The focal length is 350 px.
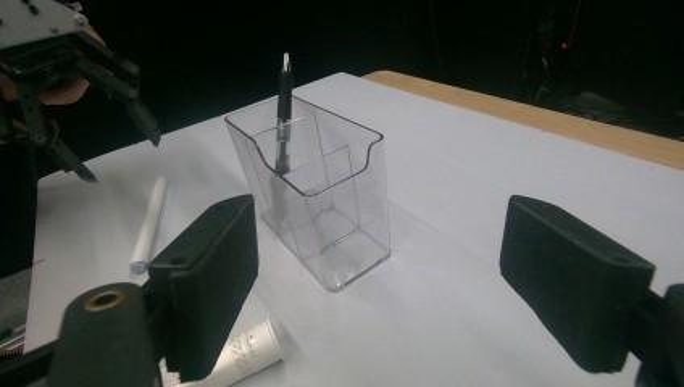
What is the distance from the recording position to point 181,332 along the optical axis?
64mm

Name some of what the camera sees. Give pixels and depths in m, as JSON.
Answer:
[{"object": "holder", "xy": [323, 200], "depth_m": 0.204}]

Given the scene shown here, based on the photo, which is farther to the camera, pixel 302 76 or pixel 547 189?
pixel 302 76

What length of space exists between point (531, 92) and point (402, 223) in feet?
5.709

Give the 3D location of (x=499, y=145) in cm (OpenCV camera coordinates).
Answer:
(17.3, -5.2, 38.4)

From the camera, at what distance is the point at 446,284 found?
0.244m

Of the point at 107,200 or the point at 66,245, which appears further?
the point at 107,200

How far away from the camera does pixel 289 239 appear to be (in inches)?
10.65

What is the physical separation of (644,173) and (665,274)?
0.129 metres

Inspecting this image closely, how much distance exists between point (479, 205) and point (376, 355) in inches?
6.53

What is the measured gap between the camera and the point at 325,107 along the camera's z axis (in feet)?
1.789

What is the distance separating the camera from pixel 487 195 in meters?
0.318

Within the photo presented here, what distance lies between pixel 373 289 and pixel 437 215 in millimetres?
97

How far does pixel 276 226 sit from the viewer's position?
0.289m

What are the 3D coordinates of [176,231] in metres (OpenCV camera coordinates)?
(-0.158, 0.036, 0.333)

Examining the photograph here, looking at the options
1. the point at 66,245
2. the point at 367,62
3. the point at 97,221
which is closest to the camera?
the point at 66,245

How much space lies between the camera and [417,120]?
18.28 inches

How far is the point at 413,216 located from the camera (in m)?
0.306
